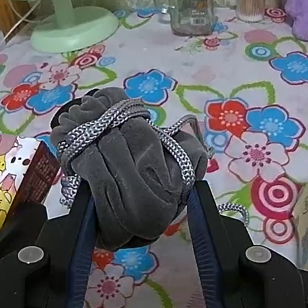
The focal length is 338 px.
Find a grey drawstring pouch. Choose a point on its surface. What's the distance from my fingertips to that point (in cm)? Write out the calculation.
Where the fingertips would meet: at (145, 199), depth ≈ 12.9 cm
Grey drawstring pouch: at (132, 172), depth ≈ 11.0 cm
Forward = object depth - fingertip depth = 11.0 - 12.9 = -1.9 cm
Right of the fingertips ≈ -0.5 cm
Down from the fingertips ≈ -1.5 cm
Distance = √(forward² + right² + down²) = √((-1.9)² + (-0.5)² + (-1.5)²) = 2.5 cm
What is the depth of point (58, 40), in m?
0.58
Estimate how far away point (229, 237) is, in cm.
8.6
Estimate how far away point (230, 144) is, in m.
0.35
